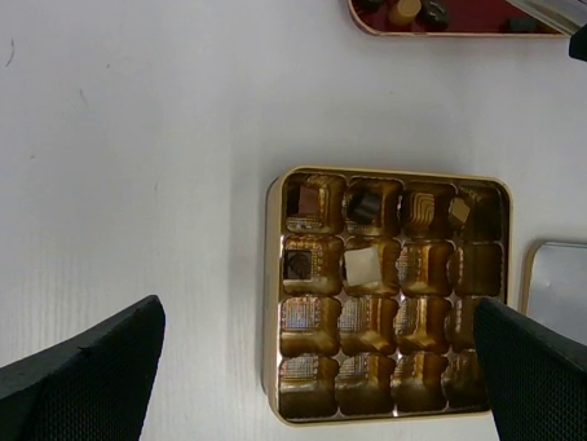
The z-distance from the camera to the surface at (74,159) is 375 mm.
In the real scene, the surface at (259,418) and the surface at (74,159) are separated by 237 mm, point to point.
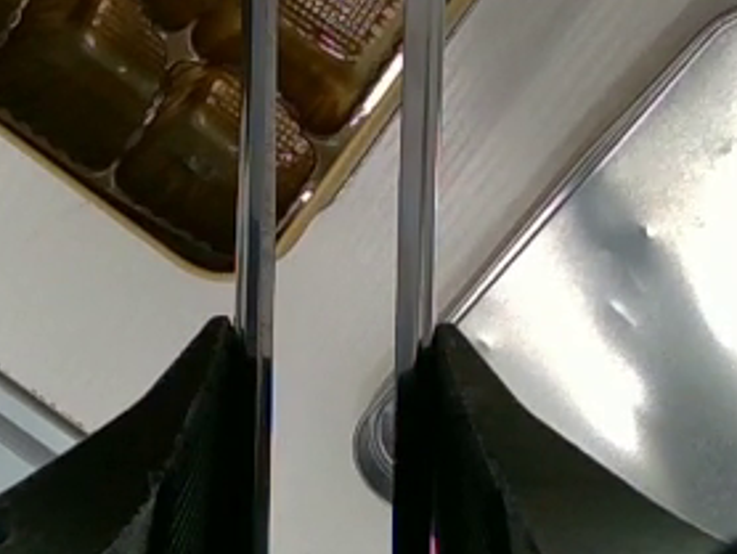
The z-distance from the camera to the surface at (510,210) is 292 mm.
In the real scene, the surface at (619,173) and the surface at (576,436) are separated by 81 mm, point to point.
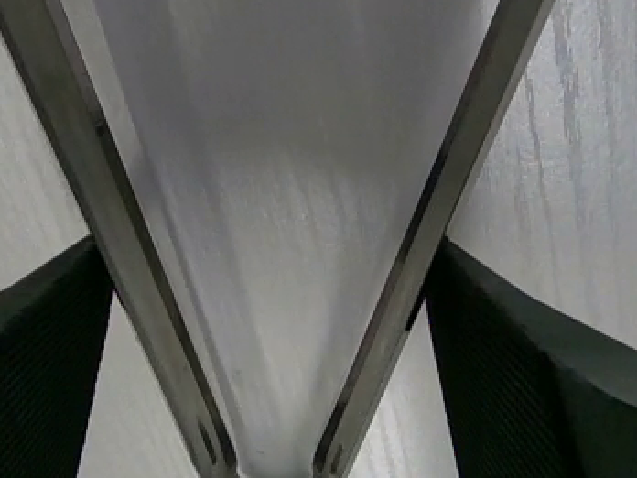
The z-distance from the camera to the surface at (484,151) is 143 mm.
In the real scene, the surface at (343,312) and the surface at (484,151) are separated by 51 mm, point to point.
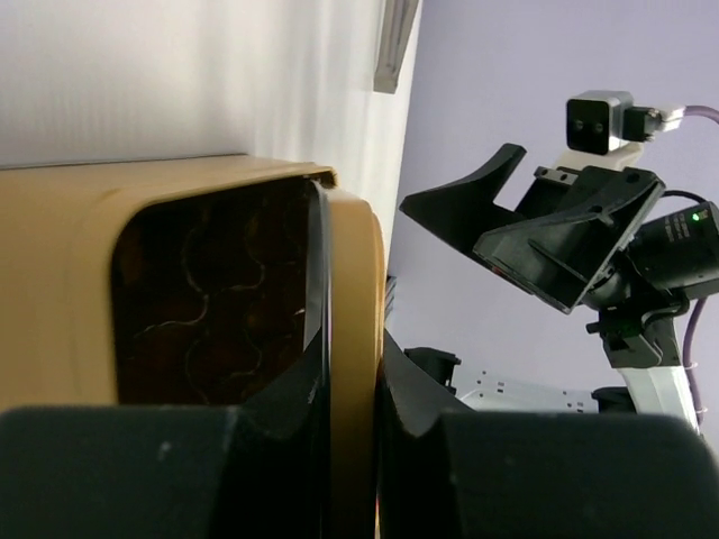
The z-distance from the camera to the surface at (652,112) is 306 mm.
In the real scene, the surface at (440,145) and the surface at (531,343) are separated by 444 mm, point to point.
